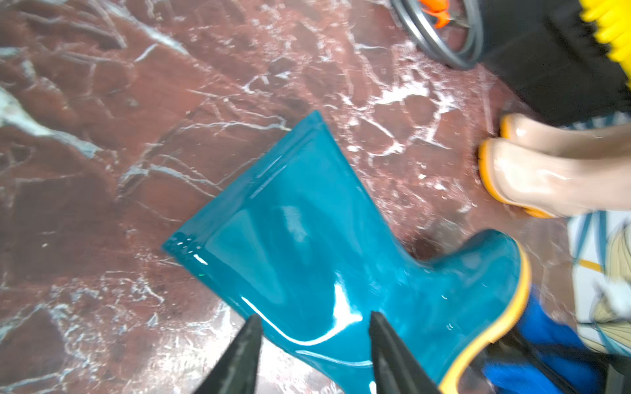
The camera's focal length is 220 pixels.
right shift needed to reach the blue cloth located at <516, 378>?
Yes
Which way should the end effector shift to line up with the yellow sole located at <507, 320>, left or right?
Right
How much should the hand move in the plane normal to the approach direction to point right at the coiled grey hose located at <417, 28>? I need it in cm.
Right by 14.8 cm, then up by 14.7 cm
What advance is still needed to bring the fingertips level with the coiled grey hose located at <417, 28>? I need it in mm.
~320 mm
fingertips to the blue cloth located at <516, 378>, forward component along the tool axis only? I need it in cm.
~6.7 cm
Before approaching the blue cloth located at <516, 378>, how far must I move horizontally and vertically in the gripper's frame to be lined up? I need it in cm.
Right by 21.9 cm, then down by 18.5 cm
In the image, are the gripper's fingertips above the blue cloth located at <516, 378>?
Yes
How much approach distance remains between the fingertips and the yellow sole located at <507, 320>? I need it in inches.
~3.0 in
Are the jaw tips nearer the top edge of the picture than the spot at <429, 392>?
Yes
